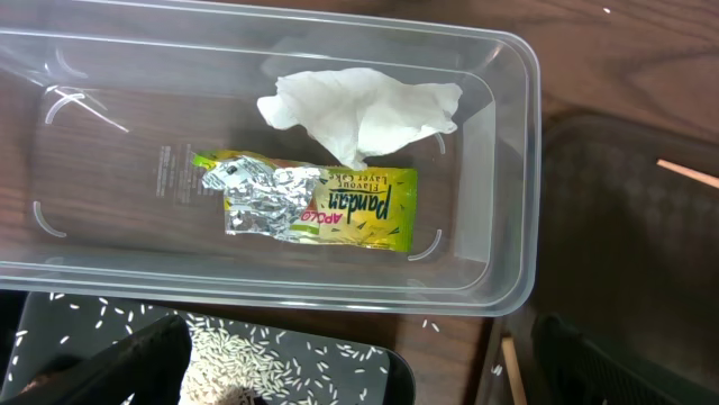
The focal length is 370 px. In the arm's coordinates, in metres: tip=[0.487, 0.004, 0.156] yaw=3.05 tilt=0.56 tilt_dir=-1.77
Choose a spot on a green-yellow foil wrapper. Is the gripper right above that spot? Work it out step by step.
Green-yellow foil wrapper: at (314, 207)
Going straight down, the gripper lands at: (350, 295)
Gap right in the picture ≈ -0.022 m
Gap up in the picture ≈ 0.045 m
Picture right, in the arm's axes = (cos(yaw), sin(yaw)) = (cos(3.05), sin(3.05)) = (-0.996, 0.091)
Picture up, in the arm's axes = (-sin(yaw), cos(yaw)) = (-0.091, -0.996)
Move = gap right × picture right + gap up × picture up = -0.022 × (-0.996, 0.091) + 0.045 × (-0.091, -0.996) = (0.018, -0.047) m
New position = tip + move = (0.487, 0.004) + (0.018, -0.047) = (0.505, -0.043) m
Distance to move = √(0.018² + (-0.047)²) = 0.050 m
Lined up (within 0.02 m)? 0.050 ≥ 0.02, so no
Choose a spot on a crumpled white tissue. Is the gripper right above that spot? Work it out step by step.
Crumpled white tissue: at (360, 113)
Going straight down, the gripper lands at: (350, 295)
Gap right in the picture ≈ 0.005 m
Gap up in the picture ≈ 0.096 m
Picture right, in the arm's axes = (cos(yaw), sin(yaw)) = (cos(3.05), sin(3.05)) = (-0.996, 0.091)
Picture up, in the arm's axes = (-sin(yaw), cos(yaw)) = (-0.091, -0.996)
Move = gap right × picture right + gap up × picture up = 0.005 × (-0.996, 0.091) + 0.096 × (-0.091, -0.996) = (-0.014, -0.095) m
New position = tip + move = (0.487, 0.004) + (-0.014, -0.095) = (0.473, -0.091) m
Distance to move = √((-0.014)² + (-0.095)²) = 0.096 m
Lined up (within 0.02 m)? 0.096 ≥ 0.02, so no
